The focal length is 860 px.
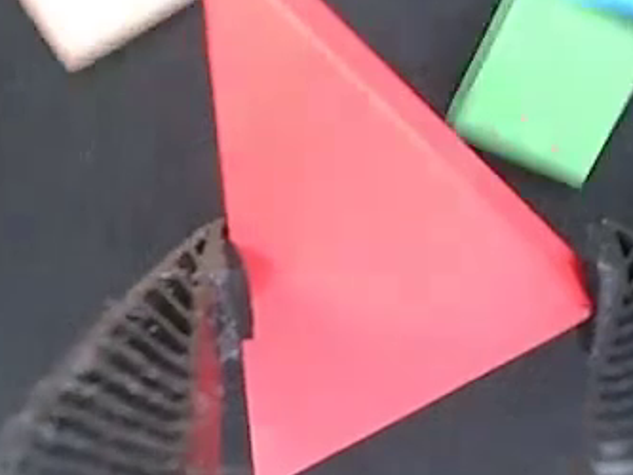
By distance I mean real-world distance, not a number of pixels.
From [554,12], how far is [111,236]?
113 mm

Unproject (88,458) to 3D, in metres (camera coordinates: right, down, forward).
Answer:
(-0.022, 0.022, 0.091)

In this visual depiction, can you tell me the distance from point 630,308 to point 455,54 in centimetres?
9.8

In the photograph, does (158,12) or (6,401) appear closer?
(158,12)

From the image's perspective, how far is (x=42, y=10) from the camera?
18.1 centimetres

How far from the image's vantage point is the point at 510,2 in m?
0.185

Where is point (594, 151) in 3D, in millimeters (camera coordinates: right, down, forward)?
(66, -20, 199)

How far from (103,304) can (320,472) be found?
72 mm

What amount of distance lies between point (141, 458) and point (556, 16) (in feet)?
0.449

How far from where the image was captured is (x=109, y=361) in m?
0.104

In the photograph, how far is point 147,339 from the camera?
0.107 metres

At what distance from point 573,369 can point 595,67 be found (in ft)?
0.274

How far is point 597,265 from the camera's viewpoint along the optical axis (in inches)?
4.69

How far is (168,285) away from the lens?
12.0 cm

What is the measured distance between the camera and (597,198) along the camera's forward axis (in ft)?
0.693

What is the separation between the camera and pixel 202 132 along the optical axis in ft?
0.646

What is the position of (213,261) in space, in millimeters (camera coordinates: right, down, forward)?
(-14, 3, 125)

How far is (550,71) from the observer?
0.190 m
